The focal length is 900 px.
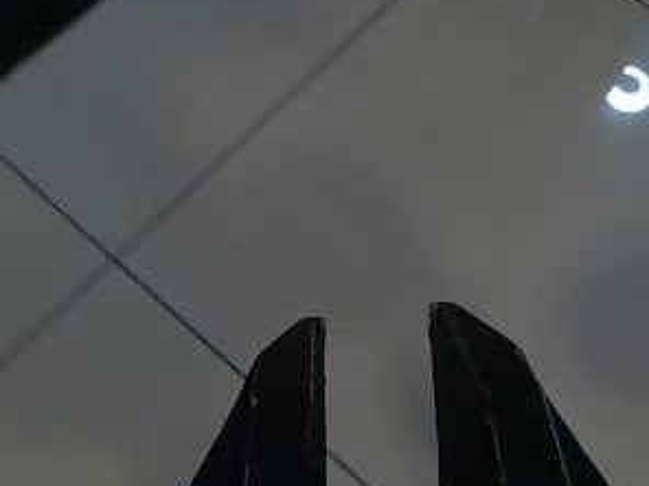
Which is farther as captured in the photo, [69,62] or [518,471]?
[69,62]

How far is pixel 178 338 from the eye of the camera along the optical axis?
801 millimetres

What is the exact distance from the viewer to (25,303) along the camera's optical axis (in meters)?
0.814

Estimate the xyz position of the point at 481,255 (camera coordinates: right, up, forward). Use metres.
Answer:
(0.146, -0.012, 0.838)

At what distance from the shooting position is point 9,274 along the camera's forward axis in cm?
82.4

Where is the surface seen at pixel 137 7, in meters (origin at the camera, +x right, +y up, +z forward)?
(-0.199, 0.250, 0.941)

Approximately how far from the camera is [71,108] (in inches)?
35.12

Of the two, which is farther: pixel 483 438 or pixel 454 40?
pixel 454 40

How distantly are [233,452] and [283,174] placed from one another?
2.588ft

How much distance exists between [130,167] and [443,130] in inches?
12.21

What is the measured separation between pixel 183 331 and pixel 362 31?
0.368m

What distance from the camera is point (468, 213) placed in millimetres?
854

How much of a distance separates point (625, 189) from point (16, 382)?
23.47 inches

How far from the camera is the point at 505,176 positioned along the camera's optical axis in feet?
2.856

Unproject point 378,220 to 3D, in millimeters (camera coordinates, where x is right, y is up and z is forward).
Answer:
(50, 21, 849)

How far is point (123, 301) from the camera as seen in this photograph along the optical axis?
0.815 m

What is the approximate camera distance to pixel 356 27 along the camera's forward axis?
0.936 meters

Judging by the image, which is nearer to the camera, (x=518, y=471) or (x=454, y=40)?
(x=518, y=471)

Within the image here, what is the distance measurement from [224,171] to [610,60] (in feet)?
1.357

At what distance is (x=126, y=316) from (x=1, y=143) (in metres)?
0.227

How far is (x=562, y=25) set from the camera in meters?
0.942
